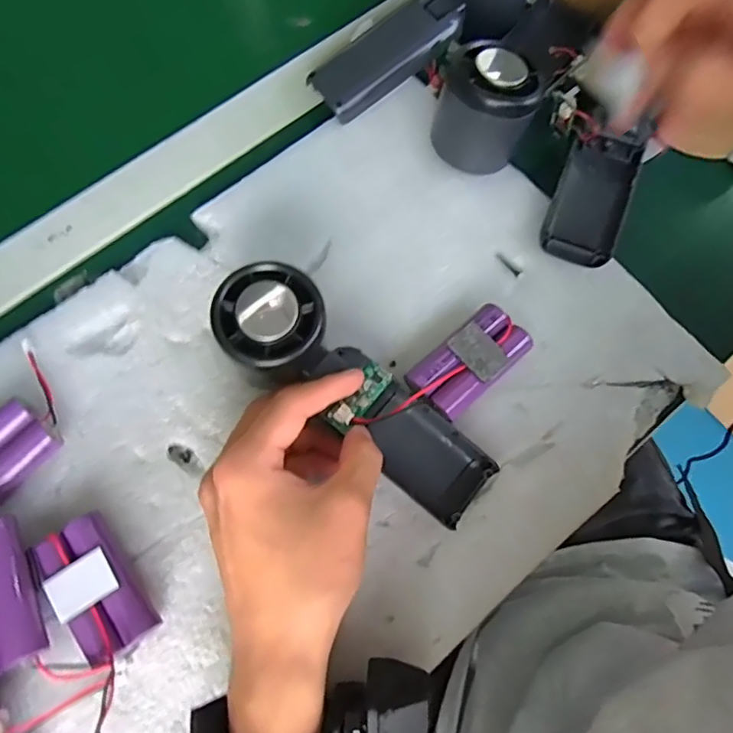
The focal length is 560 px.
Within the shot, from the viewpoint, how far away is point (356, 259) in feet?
1.116

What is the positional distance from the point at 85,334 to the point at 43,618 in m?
0.149

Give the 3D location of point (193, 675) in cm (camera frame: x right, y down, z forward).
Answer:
(-8.4, 15.0, 27.3)

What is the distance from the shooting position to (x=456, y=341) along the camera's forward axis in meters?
0.303

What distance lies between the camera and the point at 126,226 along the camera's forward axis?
1.159 ft

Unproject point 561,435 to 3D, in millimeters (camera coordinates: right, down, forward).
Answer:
(107, 38, 307)

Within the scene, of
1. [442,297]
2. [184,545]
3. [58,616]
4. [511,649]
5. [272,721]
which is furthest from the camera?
[511,649]

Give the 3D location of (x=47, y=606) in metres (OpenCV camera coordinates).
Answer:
(-0.149, 0.112, 0.263)

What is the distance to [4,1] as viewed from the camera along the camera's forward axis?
0.530m

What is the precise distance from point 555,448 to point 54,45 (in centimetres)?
61.1

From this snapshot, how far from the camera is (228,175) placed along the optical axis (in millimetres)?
362

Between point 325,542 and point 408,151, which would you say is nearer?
point 325,542

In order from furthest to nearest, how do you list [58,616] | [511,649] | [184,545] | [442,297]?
1. [511,649]
2. [442,297]
3. [184,545]
4. [58,616]

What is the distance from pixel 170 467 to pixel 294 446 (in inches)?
2.80

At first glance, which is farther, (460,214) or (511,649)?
(511,649)

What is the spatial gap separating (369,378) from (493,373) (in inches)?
2.61

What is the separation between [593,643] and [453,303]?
0.262 m

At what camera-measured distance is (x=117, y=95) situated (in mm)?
607

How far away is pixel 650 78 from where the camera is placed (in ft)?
0.790

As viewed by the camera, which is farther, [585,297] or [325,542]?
[585,297]

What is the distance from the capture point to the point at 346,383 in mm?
270

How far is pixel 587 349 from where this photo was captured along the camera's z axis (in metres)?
0.327
